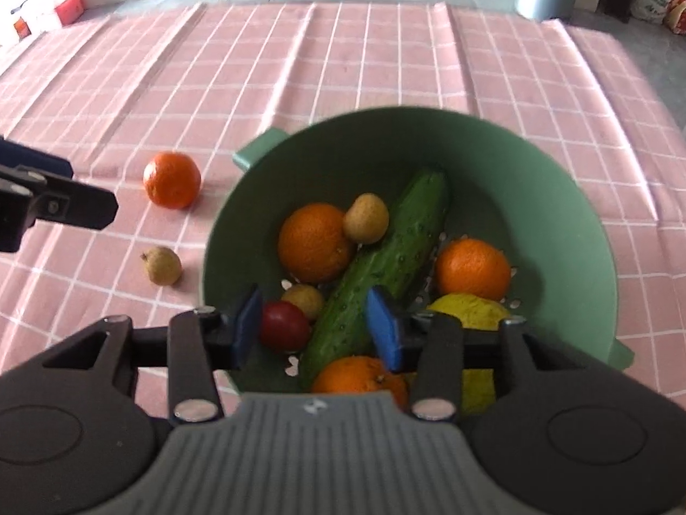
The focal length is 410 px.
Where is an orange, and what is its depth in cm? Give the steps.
Location: (314, 249)
Opposite edges: (301, 207), (327, 281)
Size in pixels = sqrt((327 - 301)^2 + (281 - 207)^2) = 78 px
Actual size: about 4.4 cm
Distance from the camera = focal length * actual size / size in pixels = 410 * 4.4 / 78 = 23.1 cm
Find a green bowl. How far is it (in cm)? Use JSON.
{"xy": [515, 200], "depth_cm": 22.4}
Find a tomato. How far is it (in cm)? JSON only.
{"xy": [284, 332], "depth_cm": 19.8}
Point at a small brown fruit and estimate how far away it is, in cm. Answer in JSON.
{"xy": [164, 268], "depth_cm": 24.4}
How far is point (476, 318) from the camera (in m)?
0.169
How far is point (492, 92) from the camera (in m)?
0.362
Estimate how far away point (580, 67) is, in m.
0.390
